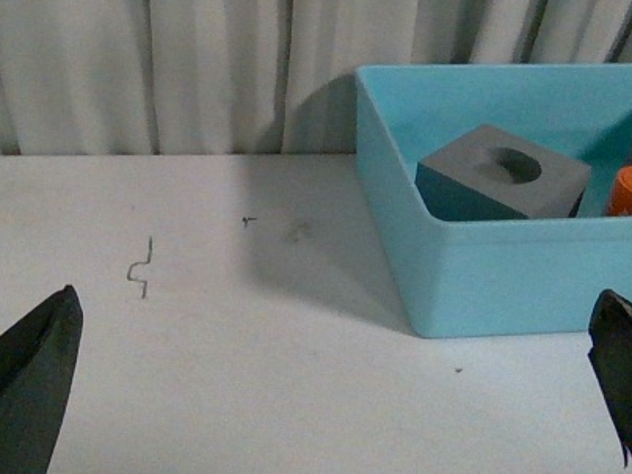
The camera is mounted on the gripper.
Q1. What's the lateral misalignment of the gray cube seen at column 491, row 175 relative to the jaws in cm? Roughly is fine.
A1. 16 cm to the right, approximately.

Q2. Project the fingertip-to-gray cube seen at column 491, row 175 vector onto the approach axis: how long is it in cm? Roughly is fine.
A2. About 31 cm along the axis.

Q3. How far apart sideways are the gripper tips and the blue box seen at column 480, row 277, and in what direction in cm? Roughly is fine.
A3. I'd say 12 cm to the right.

Q4. Compute the distance along the gripper's forward axis from the finger tips to the blue box. Measure in cm. Roughly is fine.
A4. 22 cm forward.

